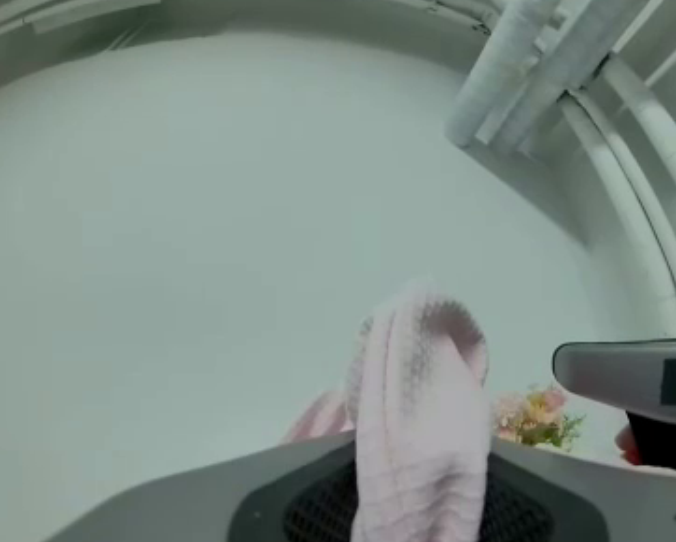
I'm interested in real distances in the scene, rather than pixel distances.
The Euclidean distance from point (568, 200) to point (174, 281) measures 140.3cm.
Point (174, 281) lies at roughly 64.6cm from the camera.
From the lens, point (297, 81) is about 100.9cm away.
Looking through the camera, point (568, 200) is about 92.6cm away.
